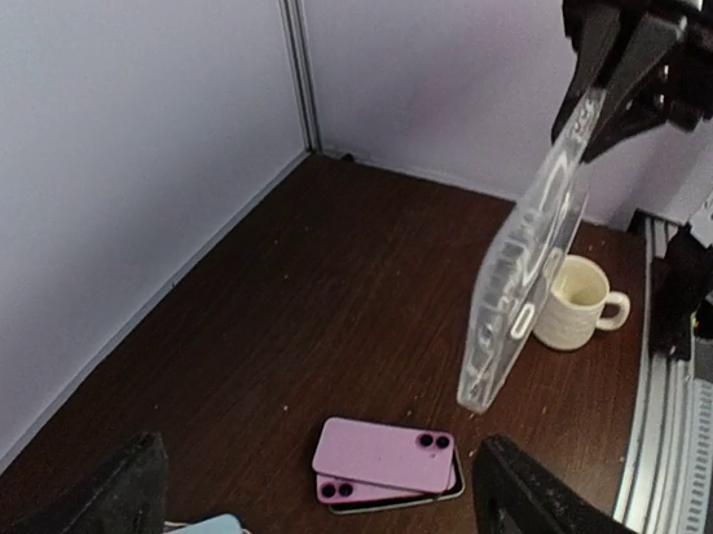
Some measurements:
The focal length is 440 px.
My fingers vs the pink phone near (410, 459): how far apart, left to right?
(A) left 9.5 centimetres
(B) right 9.5 centimetres
=> (B) right 9.5 centimetres
Ignoring left-right and up-down, how far ahead of the fingers along the tool axis is the pink phone near (410, 459)?
(A) 6.0 centimetres
(B) 21.5 centimetres
(C) 11.3 centimetres
(D) 41.0 centimetres
=> (B) 21.5 centimetres
How far vertically does the pink phone near (410, 459) sit from the gripper's forward line, in the gripper's own frame?
(A) down 29.5 centimetres
(B) up 29.5 centimetres
=> (A) down 29.5 centimetres
